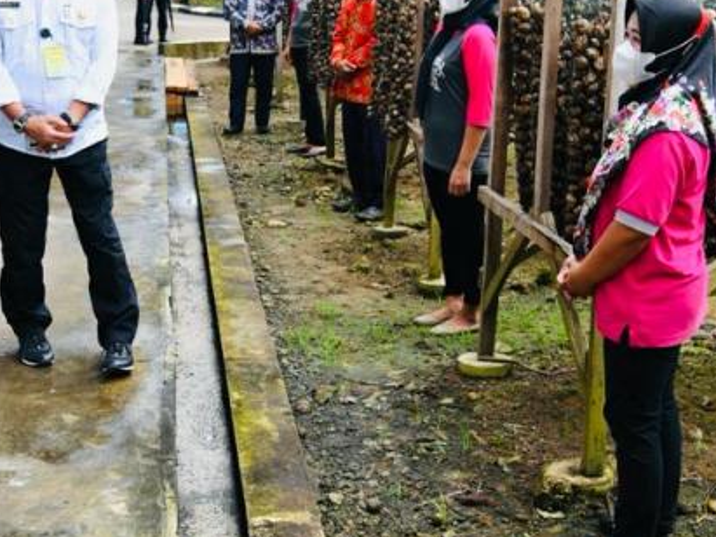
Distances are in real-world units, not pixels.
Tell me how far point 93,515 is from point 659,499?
1.93 metres

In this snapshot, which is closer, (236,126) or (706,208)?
(706,208)

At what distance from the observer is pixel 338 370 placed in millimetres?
6026

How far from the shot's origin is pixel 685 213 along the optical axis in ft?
11.9

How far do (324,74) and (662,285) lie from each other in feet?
24.5

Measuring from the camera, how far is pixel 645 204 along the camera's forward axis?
3.53 meters

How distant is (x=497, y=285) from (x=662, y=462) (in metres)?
1.79

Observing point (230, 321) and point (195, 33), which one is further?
point (195, 33)

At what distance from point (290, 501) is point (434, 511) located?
1.77 feet

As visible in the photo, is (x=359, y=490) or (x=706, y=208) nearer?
(x=706, y=208)

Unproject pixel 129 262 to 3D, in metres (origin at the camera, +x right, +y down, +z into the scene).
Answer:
(-1.39, -0.04, 7.52)

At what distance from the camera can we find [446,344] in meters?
6.39

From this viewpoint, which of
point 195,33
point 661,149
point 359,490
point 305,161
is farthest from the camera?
point 195,33

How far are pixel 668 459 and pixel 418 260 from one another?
421 cm

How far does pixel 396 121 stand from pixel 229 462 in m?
3.68

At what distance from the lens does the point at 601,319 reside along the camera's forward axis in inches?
150

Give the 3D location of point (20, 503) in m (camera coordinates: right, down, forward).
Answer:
(-1.18, 0.82, 4.36)

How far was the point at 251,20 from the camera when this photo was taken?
38.0 ft

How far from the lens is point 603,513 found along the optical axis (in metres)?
4.50

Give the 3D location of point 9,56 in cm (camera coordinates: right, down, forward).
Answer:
(-149, -91, 526)

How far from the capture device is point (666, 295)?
3671 millimetres

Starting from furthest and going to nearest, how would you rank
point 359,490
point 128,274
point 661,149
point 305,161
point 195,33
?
point 195,33
point 305,161
point 128,274
point 359,490
point 661,149

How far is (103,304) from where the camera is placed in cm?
557
